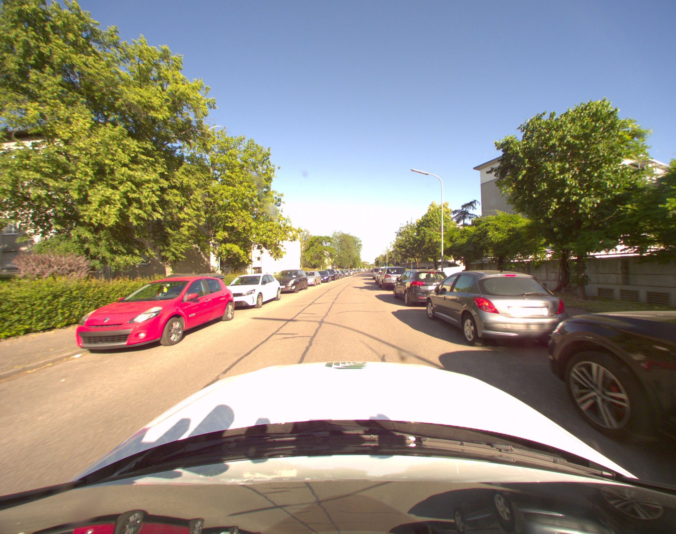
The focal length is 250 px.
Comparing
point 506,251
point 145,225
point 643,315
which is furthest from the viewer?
point 506,251

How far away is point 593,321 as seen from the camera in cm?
246

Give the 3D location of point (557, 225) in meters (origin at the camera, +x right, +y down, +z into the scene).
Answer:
(7.95, -1.47, 9.35)

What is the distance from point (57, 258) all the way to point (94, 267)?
1807 mm

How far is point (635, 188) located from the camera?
8079mm

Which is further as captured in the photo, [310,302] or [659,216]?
[310,302]

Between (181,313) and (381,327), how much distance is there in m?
4.82

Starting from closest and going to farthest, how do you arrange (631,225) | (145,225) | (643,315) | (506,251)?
(643,315), (631,225), (145,225), (506,251)

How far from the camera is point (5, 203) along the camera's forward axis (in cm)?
1003

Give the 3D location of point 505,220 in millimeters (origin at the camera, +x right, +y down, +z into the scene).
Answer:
(10032, -2767, 15642)

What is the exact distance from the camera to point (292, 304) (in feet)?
37.6

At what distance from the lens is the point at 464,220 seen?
140 ft

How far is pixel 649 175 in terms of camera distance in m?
8.65

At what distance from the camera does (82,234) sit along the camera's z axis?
41.1 feet

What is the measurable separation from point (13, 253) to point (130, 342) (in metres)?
28.5

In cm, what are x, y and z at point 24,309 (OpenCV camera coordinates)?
(-786, 106, 624)

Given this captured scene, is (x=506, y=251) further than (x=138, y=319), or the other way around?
(x=506, y=251)

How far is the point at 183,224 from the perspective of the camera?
18991mm

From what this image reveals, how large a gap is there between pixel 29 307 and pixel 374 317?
9085mm

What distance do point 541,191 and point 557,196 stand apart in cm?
55

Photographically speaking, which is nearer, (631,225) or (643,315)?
(643,315)

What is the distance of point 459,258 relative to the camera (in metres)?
21.8

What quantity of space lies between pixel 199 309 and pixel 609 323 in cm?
747
